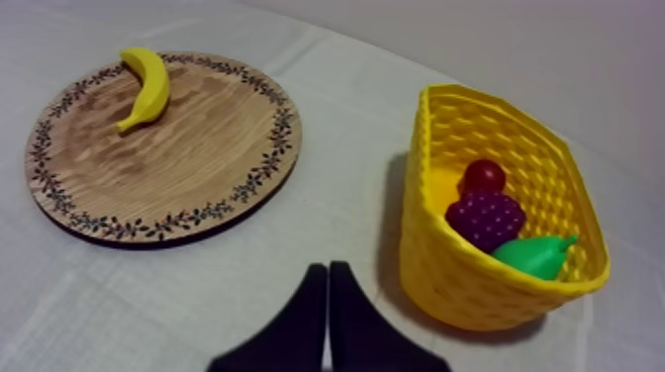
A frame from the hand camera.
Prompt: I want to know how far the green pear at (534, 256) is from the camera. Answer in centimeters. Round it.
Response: Close to 27 centimetres.

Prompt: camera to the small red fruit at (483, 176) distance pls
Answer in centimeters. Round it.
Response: Estimated at 39 centimetres.

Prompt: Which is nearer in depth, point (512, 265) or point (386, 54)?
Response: The nearer one is point (512, 265).

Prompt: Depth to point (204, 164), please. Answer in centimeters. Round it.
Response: About 35 centimetres.

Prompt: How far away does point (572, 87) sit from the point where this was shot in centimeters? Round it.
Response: 55 centimetres or so.

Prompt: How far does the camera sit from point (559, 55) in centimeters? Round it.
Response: About 53 centimetres from the camera.

